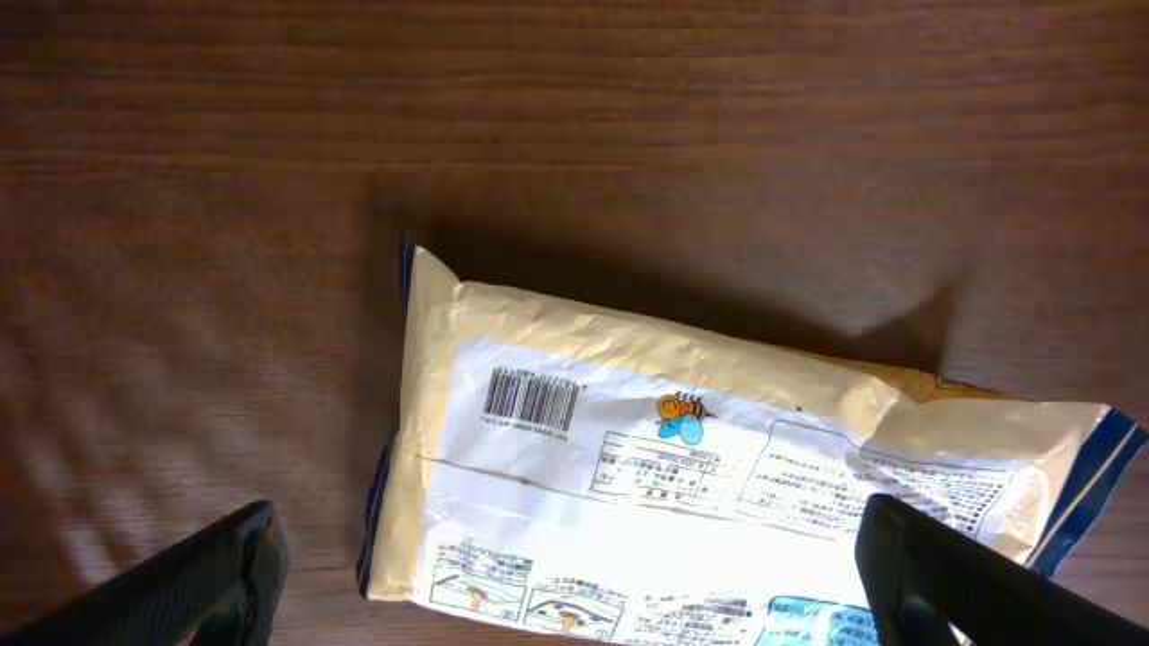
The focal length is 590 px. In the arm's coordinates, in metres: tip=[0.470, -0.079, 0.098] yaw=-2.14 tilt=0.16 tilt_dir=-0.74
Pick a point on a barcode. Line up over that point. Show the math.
Barcode: at (532, 397)
Going straight down, the gripper lands at: (566, 371)
Offset right in the image ~ -0.010 m
Offset up in the image ~ -0.008 m
Image right, in the arm's axes = (cos(yaw), sin(yaw)) = (cos(-2.14), sin(-2.14)) = (-0.539, -0.842)
Image up, in the arm's axes = (-sin(yaw), cos(yaw)) = (0.842, -0.539)
Move = offset right * image right + offset up * image up = -0.010 * (-0.539, -0.842) + (-0.008) * (0.842, -0.539) = (-0.001, 0.013) m
Target = tip + move = (0.470, -0.079) + (-0.001, 0.013) = (0.469, -0.066) m
Distance to move = sqrt((-0.001)**2 + 0.013**2) = 0.013 m
Lined up already (within 0.02 m)? 0.013 < 0.02, so yes
